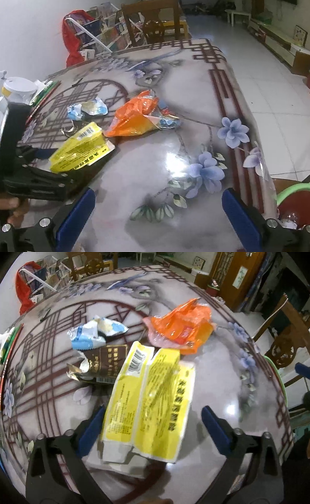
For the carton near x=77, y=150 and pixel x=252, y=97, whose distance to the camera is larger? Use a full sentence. Depth comparison of the carton near x=77, y=150 and pixel x=252, y=97: the farther is pixel x=252, y=97.
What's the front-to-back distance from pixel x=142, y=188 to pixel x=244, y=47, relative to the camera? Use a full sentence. The depth of pixel x=244, y=47 minus the depth of pixel x=142, y=188 comes out to 195.1 centimeters.
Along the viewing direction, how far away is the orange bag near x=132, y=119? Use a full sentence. The orange bag near x=132, y=119 has a depth from the camera of 25.2 centimeters.
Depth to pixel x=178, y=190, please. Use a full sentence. The camera sees pixel x=178, y=190 at a depth of 20.0 centimeters.
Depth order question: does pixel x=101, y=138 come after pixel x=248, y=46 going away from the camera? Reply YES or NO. NO
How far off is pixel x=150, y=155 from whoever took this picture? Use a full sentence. In this image, the depth of pixel x=150, y=155 is roughly 24.9 centimeters.
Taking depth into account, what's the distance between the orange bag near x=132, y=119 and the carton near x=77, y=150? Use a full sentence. Going straight from the orange bag near x=132, y=119 to the carton near x=77, y=150 covers 10.2 centimeters.
